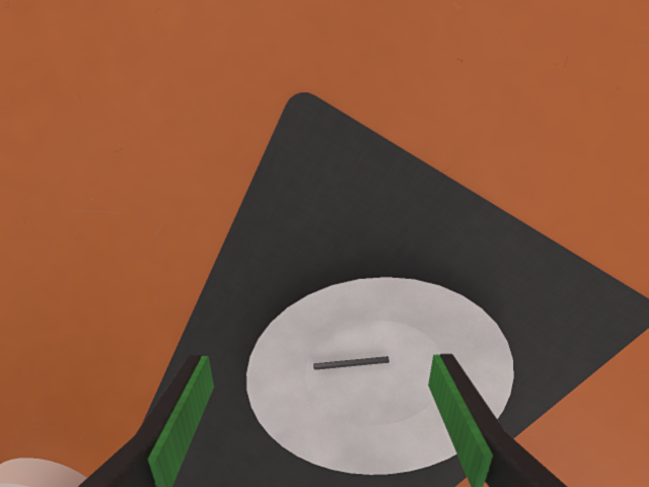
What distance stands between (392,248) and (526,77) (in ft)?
0.308

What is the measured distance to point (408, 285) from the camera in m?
0.148

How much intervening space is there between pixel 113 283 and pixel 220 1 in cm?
15.3

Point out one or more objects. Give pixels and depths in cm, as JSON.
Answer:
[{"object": "plate", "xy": [372, 397], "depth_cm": 19.2}]

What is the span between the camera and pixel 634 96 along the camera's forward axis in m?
0.127

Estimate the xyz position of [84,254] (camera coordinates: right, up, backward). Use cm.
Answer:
(-13.3, -0.6, -16.3)

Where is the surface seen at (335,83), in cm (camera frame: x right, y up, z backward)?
(0.5, 7.0, -12.8)

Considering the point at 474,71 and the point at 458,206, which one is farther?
the point at 458,206

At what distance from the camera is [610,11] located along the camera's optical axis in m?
0.116

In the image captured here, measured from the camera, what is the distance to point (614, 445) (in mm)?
212

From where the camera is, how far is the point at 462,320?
15.7 centimetres

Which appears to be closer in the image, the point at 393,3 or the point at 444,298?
the point at 393,3

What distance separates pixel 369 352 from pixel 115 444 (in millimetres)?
212

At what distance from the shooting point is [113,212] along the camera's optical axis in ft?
0.502

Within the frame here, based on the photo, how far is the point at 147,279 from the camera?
0.168 m

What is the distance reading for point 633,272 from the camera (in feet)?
0.522

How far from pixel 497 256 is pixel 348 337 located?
0.094 meters

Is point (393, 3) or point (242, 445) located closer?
point (393, 3)
